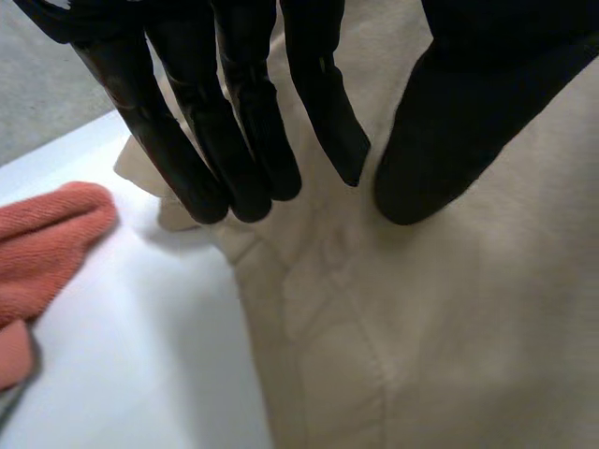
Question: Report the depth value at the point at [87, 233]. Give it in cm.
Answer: 24.3 centimeters

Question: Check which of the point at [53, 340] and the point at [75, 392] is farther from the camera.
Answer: The point at [53, 340]

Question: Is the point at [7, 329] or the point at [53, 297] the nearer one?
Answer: The point at [7, 329]

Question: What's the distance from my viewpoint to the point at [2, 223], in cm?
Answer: 20.3 centimeters

